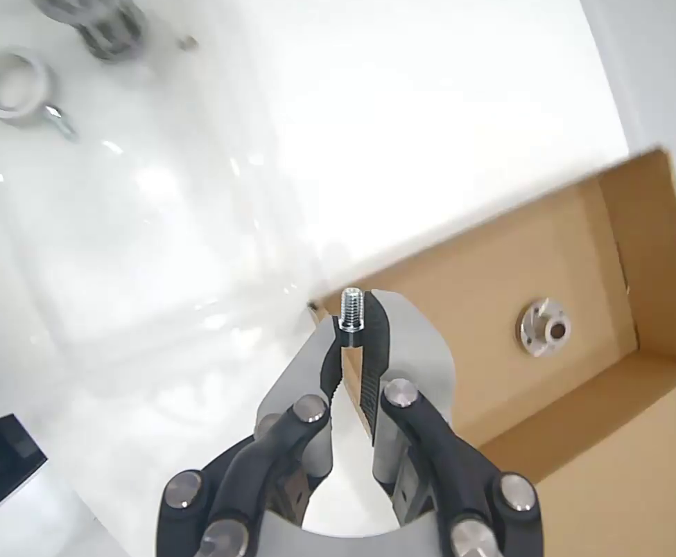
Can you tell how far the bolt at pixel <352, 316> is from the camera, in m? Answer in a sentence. The camera is 0.118 metres from the bolt at pixel <352, 316>.
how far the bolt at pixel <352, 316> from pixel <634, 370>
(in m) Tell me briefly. Around 0.355 metres, point to point.
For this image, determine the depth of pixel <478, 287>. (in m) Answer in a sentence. Its depth is about 0.295 metres.
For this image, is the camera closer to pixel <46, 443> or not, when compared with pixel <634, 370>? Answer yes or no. Yes.
